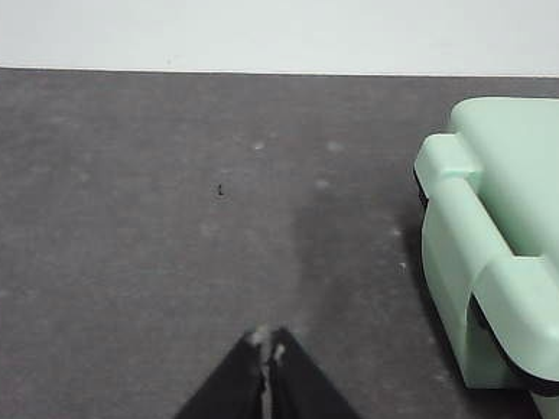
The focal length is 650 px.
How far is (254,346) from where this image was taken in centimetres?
11.2

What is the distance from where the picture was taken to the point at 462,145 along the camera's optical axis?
359 millimetres

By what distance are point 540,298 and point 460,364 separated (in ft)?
0.272

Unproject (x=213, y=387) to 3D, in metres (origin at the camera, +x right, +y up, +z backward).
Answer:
(-0.010, -0.026, -0.096)

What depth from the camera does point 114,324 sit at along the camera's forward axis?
13.48 inches

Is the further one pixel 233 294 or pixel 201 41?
pixel 201 41

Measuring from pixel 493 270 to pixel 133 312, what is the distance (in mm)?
188

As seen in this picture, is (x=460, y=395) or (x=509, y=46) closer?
(x=460, y=395)

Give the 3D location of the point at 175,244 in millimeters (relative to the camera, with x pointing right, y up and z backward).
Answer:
(-65, -22, -410)

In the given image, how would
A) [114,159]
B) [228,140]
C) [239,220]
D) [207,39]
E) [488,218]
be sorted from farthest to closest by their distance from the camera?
[207,39] > [228,140] > [114,159] > [239,220] > [488,218]

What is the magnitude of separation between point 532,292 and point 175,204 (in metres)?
0.272

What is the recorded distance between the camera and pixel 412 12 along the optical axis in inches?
27.34

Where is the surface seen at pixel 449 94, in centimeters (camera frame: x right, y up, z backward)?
(17.3, 11.7, -66.7)

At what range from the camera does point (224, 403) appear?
92 millimetres

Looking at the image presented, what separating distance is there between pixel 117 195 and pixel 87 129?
0.430 feet

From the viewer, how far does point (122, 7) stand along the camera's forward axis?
679 mm

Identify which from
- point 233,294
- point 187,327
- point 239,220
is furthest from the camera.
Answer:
point 239,220

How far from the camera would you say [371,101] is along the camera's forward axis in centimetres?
64.6

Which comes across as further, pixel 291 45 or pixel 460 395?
pixel 291 45

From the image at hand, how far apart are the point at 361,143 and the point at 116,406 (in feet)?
1.085

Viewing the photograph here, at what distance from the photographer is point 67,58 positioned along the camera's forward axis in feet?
2.304

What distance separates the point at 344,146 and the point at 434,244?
22.4cm

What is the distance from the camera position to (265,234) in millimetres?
423
